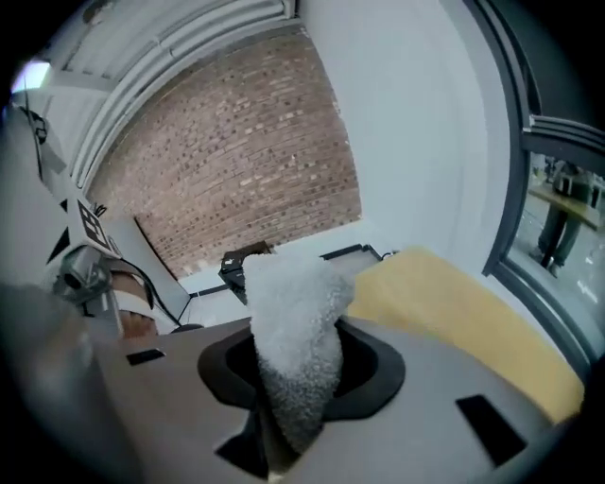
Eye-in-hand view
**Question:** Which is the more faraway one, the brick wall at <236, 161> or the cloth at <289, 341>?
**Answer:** brick wall

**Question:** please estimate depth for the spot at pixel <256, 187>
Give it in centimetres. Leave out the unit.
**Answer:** 119.4

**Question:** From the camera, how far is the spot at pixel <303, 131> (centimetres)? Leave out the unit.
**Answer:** 98.3

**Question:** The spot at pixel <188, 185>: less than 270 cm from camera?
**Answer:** Yep.

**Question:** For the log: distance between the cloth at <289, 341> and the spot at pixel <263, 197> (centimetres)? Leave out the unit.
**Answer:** 131.2

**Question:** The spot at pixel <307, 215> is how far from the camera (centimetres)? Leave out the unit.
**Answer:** 137.8

